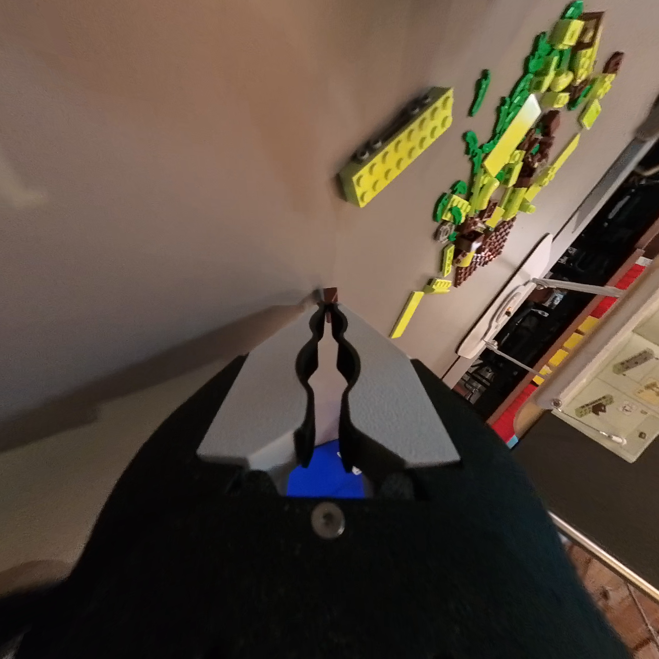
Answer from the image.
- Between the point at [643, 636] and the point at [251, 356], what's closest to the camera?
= point at [251, 356]
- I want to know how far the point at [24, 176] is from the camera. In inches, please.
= 2.7
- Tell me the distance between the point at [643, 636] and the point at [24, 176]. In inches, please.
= 237.9
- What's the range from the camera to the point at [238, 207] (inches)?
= 4.1
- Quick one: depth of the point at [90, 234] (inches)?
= 3.2
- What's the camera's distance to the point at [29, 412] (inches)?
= 3.8
